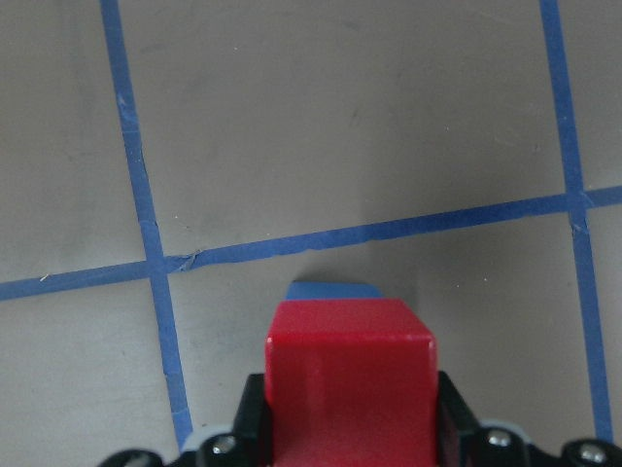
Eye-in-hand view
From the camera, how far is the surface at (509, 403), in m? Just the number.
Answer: 0.256
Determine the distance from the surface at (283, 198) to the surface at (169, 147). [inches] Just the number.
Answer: 2.7
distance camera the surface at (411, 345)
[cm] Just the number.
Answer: 13.3
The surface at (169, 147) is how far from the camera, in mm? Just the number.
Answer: 251
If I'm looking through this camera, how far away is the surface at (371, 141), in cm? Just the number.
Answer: 24.9
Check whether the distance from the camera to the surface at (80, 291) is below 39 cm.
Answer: Yes.
